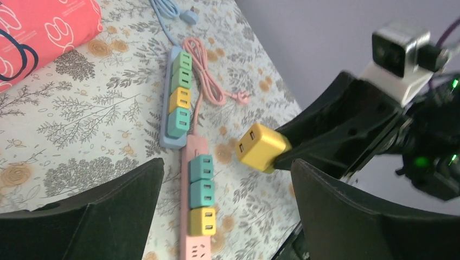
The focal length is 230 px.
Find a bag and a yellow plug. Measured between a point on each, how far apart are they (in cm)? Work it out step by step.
Bag: at (46, 26), depth ≈ 32.8 cm
Yellow plug: at (262, 143), depth ≈ 21.9 cm
Offset across the image ≈ 33.4 cm
Depth offset = 32.8 − 21.9 = 10.9 cm
Straight-line distance = √(offset across the image² + depth offset²) = √(33.4² + 10.9²) = 35.1 cm
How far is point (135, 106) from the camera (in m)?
0.430
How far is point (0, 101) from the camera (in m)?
0.316
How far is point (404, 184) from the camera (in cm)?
70.3
